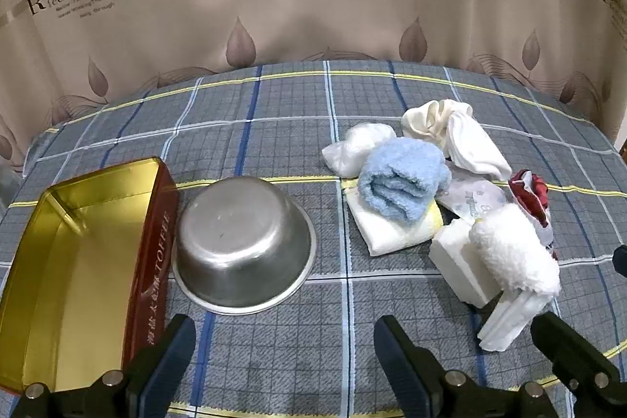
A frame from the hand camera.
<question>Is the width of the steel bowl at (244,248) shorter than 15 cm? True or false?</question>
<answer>True.</answer>
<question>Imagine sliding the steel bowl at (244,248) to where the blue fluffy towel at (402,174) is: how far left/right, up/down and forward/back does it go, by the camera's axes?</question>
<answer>11 cm right, 5 cm up, 1 cm back.</answer>
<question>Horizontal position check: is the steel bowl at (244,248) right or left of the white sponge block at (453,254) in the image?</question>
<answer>Left.</answer>
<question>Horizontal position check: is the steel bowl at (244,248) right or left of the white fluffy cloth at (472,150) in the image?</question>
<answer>Left.</answer>
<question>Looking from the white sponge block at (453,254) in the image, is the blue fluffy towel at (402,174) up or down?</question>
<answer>Up.</answer>
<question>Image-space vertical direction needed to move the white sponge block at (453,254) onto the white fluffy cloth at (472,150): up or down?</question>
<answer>Up.</answer>
